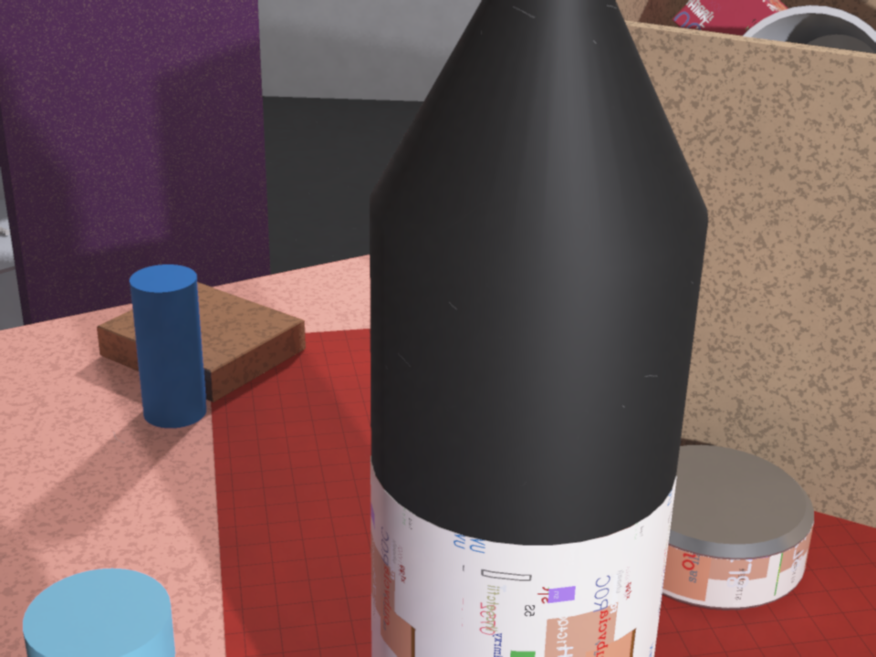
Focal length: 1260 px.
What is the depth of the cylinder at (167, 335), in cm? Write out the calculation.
Physical span ≈ 8.6 cm
Edges: (162, 264), (175, 427)
Apparent span = √((175 − 162)² + (427 − 264)²) = 164 px
Depth = focal length × physical span / apparent span = 1260 × 8.6 / 164 = 66.1 cm
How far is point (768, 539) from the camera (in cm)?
52.9
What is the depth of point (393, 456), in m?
0.34
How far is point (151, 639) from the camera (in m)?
0.26
